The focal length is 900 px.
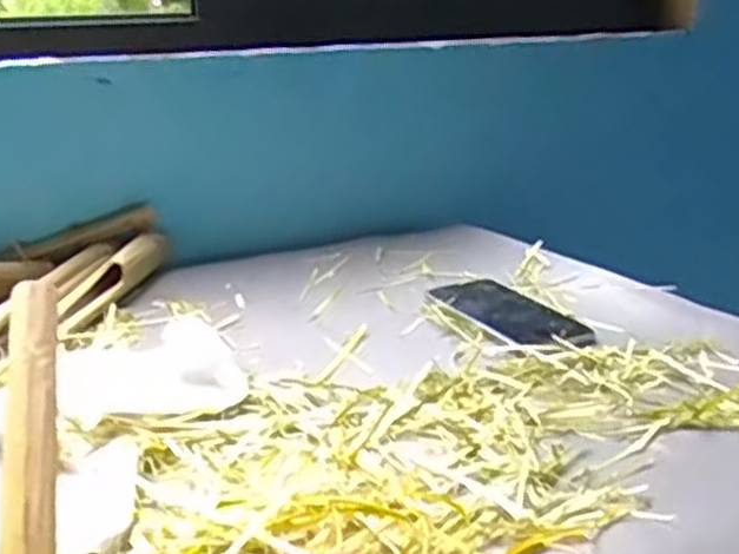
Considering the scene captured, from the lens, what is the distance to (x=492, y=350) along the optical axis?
27.92 inches

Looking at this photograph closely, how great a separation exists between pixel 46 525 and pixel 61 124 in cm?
60.1

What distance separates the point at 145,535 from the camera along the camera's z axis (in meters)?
0.469

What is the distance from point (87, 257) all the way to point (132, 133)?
0.443ft

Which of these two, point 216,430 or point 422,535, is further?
point 216,430

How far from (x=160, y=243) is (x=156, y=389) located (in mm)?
309

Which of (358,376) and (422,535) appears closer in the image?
(422,535)

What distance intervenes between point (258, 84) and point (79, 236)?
252 millimetres

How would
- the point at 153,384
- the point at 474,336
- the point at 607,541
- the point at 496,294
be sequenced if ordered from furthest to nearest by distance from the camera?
the point at 496,294, the point at 474,336, the point at 153,384, the point at 607,541

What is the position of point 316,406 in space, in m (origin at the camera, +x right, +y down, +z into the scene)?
(-0.036, 0.089, 0.620)

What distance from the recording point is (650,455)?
21.54 inches

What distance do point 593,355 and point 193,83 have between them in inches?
20.05

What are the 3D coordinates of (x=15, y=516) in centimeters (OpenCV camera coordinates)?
(-13.9, 9.5, 36.0)

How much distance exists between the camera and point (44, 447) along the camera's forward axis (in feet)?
1.269

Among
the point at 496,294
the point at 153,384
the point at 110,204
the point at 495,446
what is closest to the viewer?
the point at 495,446

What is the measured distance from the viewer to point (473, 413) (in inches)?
23.56

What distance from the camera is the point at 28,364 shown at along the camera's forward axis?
1.345ft

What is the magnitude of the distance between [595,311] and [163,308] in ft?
1.280

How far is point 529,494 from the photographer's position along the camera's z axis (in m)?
0.503

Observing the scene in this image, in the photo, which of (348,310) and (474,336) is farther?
(348,310)

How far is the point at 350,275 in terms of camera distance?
0.913 metres

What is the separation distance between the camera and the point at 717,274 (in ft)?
5.645

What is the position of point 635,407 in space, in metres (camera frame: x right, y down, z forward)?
(0.182, 0.089, 0.612)
